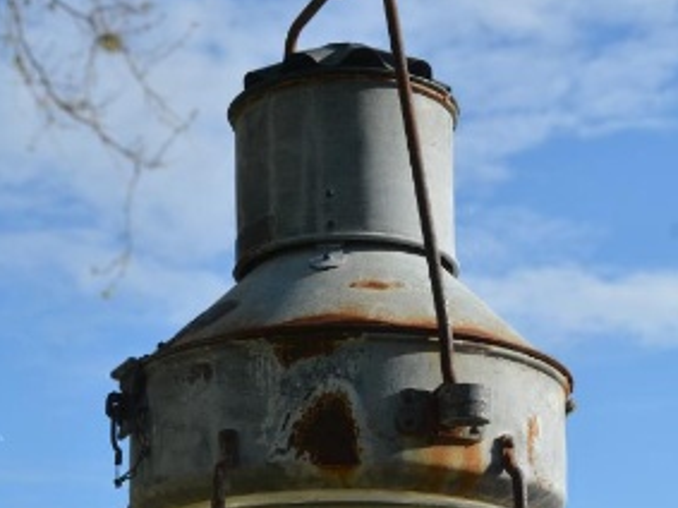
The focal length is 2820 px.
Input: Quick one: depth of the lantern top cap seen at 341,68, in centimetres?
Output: 134cm
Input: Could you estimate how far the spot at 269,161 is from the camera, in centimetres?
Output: 135cm
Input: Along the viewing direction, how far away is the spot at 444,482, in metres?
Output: 1.27m
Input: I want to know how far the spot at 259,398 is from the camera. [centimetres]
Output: 127cm
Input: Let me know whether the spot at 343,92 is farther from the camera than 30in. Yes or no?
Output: yes
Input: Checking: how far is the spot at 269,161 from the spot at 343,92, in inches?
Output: 2in
